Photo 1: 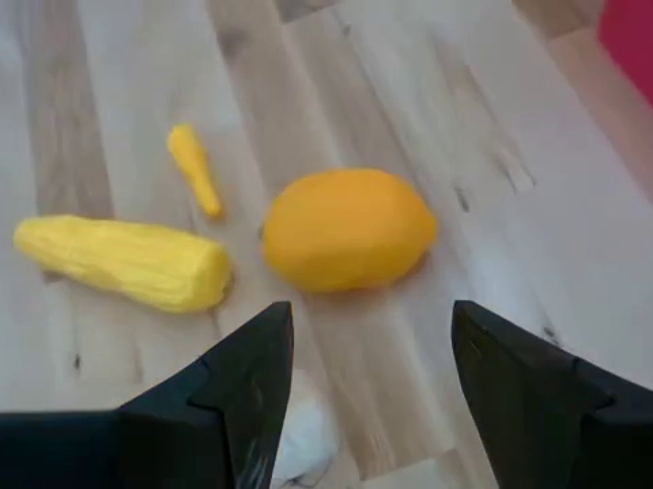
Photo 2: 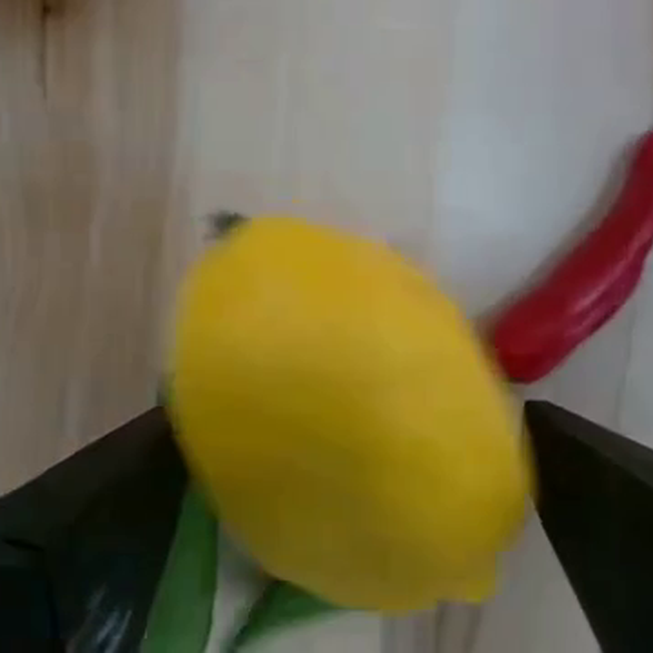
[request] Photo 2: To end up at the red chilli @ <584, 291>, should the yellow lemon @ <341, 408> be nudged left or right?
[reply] Right.
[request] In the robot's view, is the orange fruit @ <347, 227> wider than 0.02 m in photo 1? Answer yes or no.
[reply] Yes.
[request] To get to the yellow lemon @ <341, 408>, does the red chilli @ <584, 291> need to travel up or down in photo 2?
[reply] Down.
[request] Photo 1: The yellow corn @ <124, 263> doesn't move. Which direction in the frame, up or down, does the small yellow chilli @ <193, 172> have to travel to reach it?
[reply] Down.
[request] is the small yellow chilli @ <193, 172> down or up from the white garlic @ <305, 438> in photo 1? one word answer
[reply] Up.
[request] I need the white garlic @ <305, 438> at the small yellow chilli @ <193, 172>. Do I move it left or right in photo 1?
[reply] Left.
